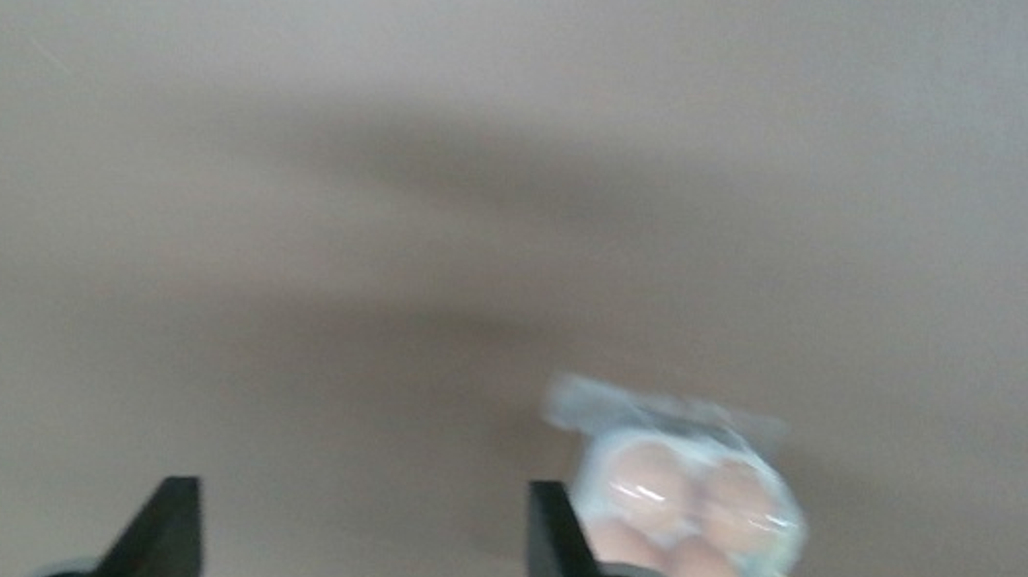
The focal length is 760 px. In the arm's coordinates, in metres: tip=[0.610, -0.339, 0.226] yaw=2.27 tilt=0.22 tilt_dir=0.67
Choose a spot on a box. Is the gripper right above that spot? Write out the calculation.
Box: pixel (688, 500)
Where the gripper would land: (393, 209)
Error right in the image ≈ 0.153 m
Error up in the image ≈ -0.154 m
Image right, in the arm's axes = (cos(yaw), sin(yaw)) = (cos(2.27), sin(2.27)) = (-0.644, 0.765)
Image up, in the arm's axes = (-sin(yaw), cos(yaw)) = (-0.765, -0.644)
Move = error right * image right + error up * image up = 0.153 * (-0.644, 0.765) + (-0.154) * (-0.765, -0.644) = (0.019, 0.216) m
Goal = tip + move = (0.610, -0.339) + (0.019, 0.216) = (0.629, -0.123) m
Distance to move = sqrt(0.019^2 + 0.216^2) = 0.217 m
Lined up (within 0.02 m)? 0.217 >= 0.02, so no
